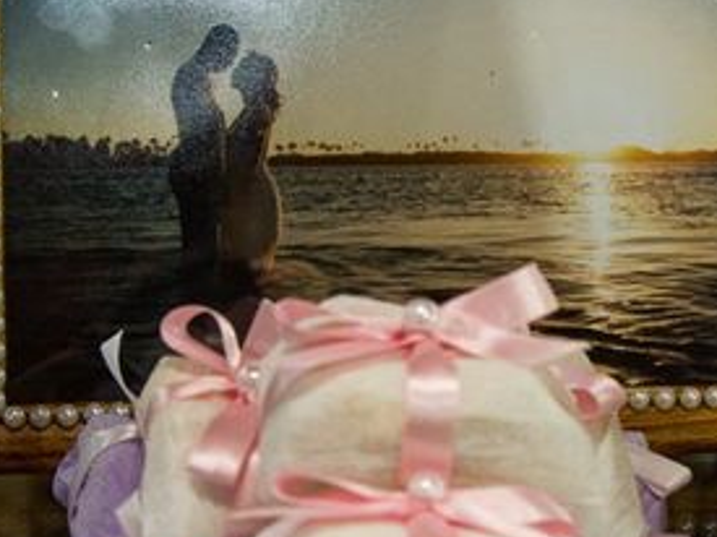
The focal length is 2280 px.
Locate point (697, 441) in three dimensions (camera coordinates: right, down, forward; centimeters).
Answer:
(12, 6, 77)

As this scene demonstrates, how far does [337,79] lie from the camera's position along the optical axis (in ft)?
2.56

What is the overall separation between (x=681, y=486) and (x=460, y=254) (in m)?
0.11

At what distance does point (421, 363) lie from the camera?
1.87 ft

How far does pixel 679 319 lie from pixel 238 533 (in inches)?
9.3

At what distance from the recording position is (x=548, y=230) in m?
0.78

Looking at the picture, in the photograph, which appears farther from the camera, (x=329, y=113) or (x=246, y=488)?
(x=329, y=113)

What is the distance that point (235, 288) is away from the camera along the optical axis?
2.55 feet

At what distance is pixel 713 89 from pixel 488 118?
8cm

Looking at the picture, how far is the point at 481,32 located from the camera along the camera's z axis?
0.78 m

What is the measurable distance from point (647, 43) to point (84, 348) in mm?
219

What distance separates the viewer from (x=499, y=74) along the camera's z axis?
0.78 meters

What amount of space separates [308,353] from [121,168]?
0.22 m

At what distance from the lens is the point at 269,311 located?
640 millimetres

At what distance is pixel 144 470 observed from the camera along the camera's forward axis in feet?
2.14

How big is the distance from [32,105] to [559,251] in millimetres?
186

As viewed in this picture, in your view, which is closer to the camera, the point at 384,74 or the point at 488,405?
the point at 488,405

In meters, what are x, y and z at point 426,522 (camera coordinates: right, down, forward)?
(0.02, 0.06, 0.55)

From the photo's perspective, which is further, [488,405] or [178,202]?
[178,202]

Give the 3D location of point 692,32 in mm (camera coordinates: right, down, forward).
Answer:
(115, -81, 784)

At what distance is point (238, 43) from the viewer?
0.78 metres
